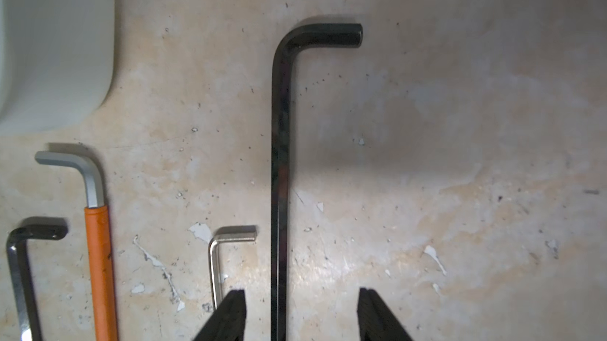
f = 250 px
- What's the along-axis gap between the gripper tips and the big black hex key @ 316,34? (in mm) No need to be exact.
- I'd say 81 mm.
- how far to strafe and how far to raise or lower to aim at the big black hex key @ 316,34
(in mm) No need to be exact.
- Needs 12 mm to the right and 87 mm up to point at the big black hex key @ 316,34.
